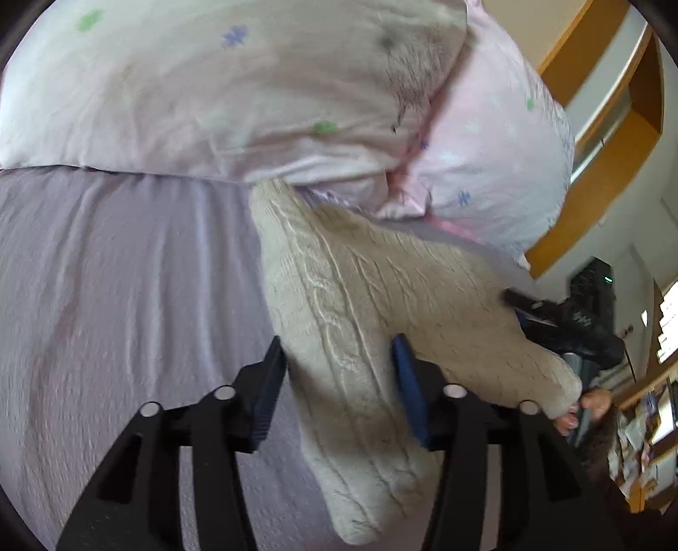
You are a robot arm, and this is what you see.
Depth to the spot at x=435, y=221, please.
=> Roughly 15.2 inches from the viewpoint.
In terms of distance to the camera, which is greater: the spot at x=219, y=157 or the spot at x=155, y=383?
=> It's the spot at x=219, y=157.
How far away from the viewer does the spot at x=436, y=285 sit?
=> The depth is 7.8 inches.
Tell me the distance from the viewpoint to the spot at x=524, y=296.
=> That's 9.0 inches.
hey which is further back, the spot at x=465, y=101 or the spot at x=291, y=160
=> The spot at x=465, y=101 lies farther out.
